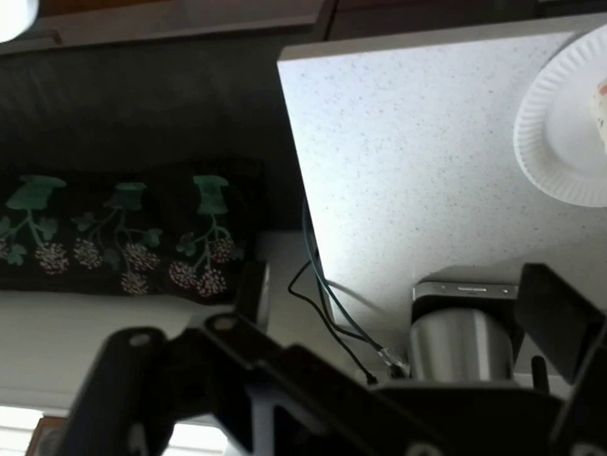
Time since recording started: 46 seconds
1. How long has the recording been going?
The recording has been going for 46 seconds.
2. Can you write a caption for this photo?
A gripper's view of a speckled white surface with a paper plate, next to a dark cloth with embroidered flowers.
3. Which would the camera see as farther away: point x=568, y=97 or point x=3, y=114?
point x=3, y=114
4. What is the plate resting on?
A speckled white surface
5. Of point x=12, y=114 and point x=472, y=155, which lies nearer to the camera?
point x=472, y=155
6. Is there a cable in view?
Yes, dark cables hang beside the edge of the speckled surface.
